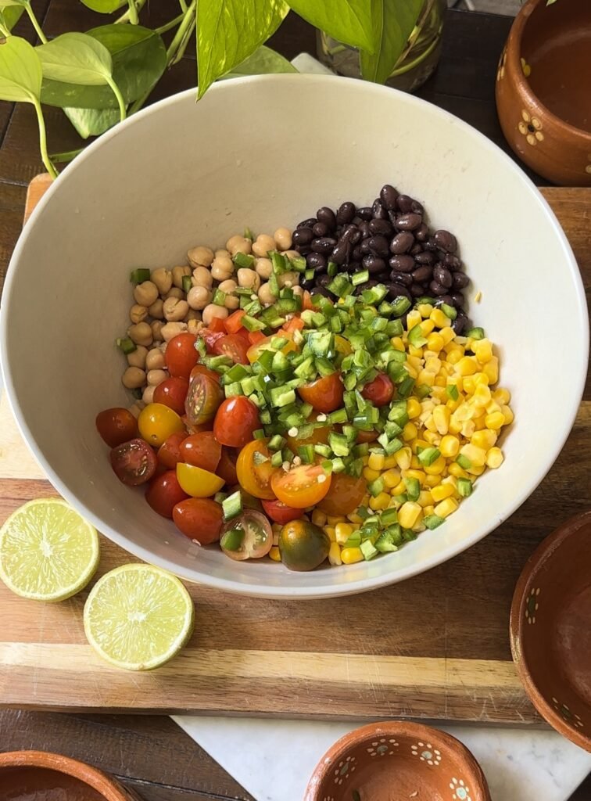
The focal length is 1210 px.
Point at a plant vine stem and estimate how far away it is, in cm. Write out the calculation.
Position in the image: (43, 140)
Endpoints: (35, 98), (53, 177)
Apparent size = sqrt((53 - 35)^2 + (177 - 98)^2) = 81 px
Real size: about 4.1 cm
Distance = focal length * real size / apparent size = 1210 * 4.1 / 81 = 61.2 cm
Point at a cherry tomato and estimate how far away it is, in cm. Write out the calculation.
Position in the image: (301, 486)
Endpoints: (270, 488), (330, 482)
Apparent size = sqrt((330 - 270)^2 + (488 - 482)^2) = 60 px
Real size: about 2.8 cm
Distance = focal length * real size / apparent size = 1210 * 2.8 / 60 = 56.5 cm
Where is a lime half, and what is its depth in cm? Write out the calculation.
Position in the image: (138, 616)
Endpoints: (84, 625), (193, 608)
Apparent size = sqrt((193 - 84)^2 + (625 - 608)^2) = 110 px
Real size: about 5.2 cm
Distance = focal length * real size / apparent size = 1210 * 5.2 / 110 = 57.2 cm
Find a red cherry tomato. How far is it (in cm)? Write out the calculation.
Position in the image: (236, 422)
Endpoints: (227, 444), (245, 397)
Apparent size = sqrt((245 - 227)^2 + (444 - 397)^2) = 50 px
Real size: about 2.4 cm
Distance = focal length * real size / apparent size = 1210 * 2.4 / 50 = 58.1 cm
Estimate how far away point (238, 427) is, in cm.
57.9
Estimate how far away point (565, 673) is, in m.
0.59
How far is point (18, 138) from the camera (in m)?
0.70
